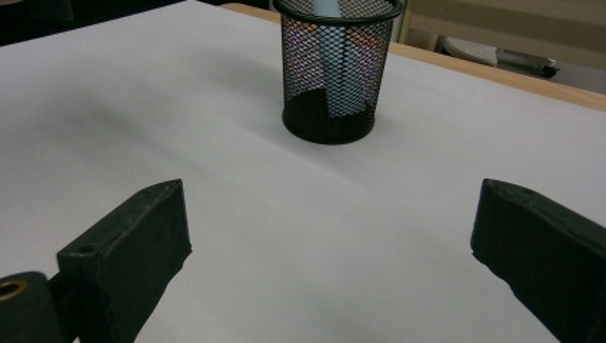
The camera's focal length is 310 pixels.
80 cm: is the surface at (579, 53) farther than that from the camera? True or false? true
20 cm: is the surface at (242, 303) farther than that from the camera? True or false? false
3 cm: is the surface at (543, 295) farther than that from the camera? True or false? true
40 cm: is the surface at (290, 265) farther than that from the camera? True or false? false
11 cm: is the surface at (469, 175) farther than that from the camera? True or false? true
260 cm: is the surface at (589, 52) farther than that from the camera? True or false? false
